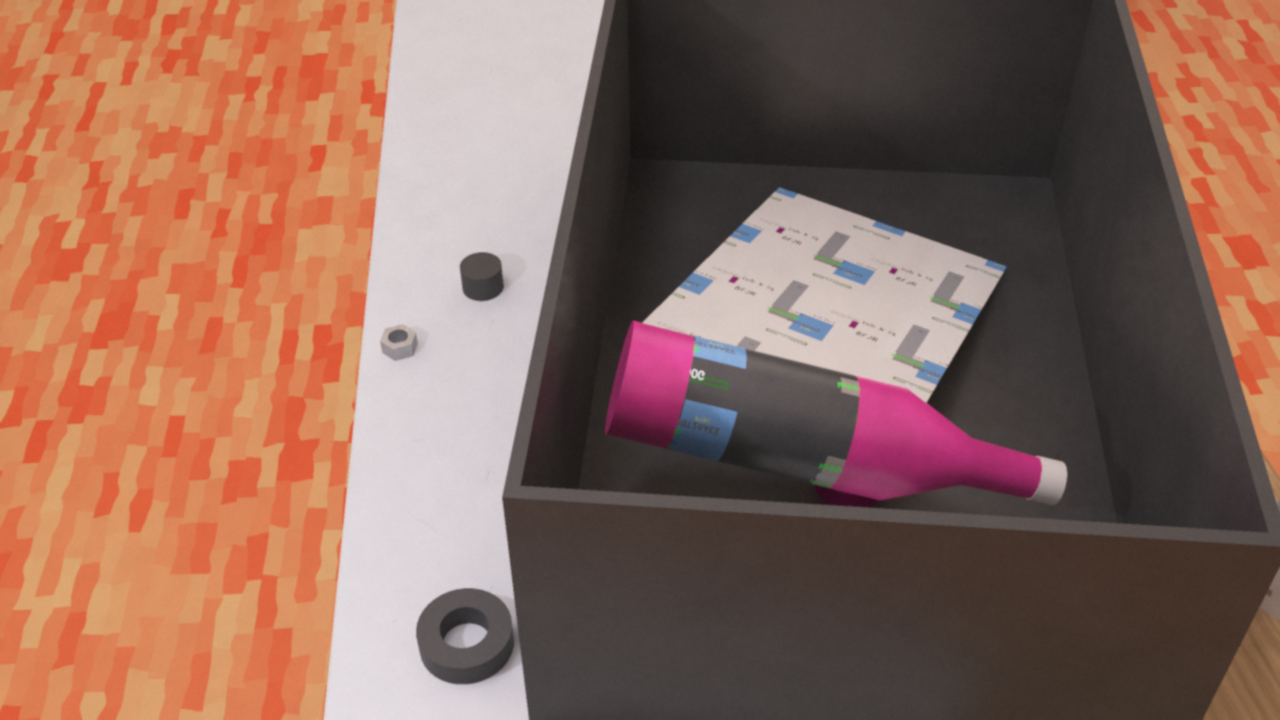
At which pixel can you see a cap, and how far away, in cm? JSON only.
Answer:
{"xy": [481, 276], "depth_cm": 116.0}

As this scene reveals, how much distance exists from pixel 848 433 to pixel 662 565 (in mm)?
185

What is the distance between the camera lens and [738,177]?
128.6 centimetres

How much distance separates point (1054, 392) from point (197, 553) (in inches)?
51.28

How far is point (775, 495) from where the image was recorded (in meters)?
1.017

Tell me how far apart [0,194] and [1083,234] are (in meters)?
2.073

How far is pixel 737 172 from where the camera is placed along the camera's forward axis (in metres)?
1.291

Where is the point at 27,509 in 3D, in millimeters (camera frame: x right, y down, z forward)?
(-877, 214, 2021)

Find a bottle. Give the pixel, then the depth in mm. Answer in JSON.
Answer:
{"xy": [805, 422], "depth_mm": 888}

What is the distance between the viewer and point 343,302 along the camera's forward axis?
7.644 feet

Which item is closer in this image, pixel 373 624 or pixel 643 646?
pixel 643 646

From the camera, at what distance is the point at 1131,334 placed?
3.236 feet

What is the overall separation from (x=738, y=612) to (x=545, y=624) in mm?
113

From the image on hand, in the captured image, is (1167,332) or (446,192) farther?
(446,192)

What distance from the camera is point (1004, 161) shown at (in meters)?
1.273

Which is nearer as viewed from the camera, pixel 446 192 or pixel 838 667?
pixel 838 667

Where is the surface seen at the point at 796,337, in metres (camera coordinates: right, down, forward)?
(0.117, -0.017, 1.054)

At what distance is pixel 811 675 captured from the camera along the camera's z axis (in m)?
0.826

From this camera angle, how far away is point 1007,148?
1.263 metres
